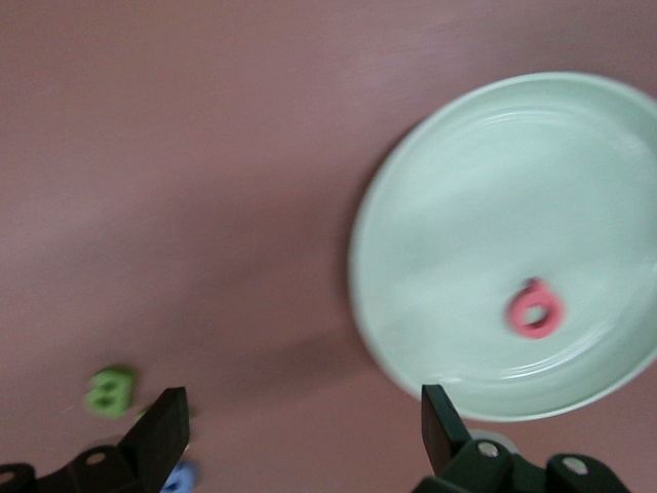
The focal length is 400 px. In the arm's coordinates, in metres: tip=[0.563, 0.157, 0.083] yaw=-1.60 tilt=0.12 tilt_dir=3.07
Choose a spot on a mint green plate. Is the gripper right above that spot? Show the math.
Mint green plate: pixel (526, 182)
Going straight down, the gripper lands at: (312, 310)
Gap right in the picture ~ 0.125 m
Gap up in the picture ~ 0.079 m
Picture right, in the arm's axes = (cos(yaw), sin(yaw)) = (cos(-1.60), sin(-1.60)) = (-0.029, -1.000)
Picture up, in the arm's axes = (-sin(yaw), cos(yaw)) = (1.000, -0.029)
Move = gap right * picture right + gap up * picture up = 0.125 * (-0.029, -1.000) + 0.079 * (1.000, -0.029) = (0.075, -0.127) m
Goal = tip + move = (0.563, 0.157) + (0.075, -0.127) = (0.638, 0.030) m
Length of the move = sqrt(0.075**2 + (-0.127)**2) = 0.147 m
Lined up (within 0.02 m)? 0.147 >= 0.02, so no
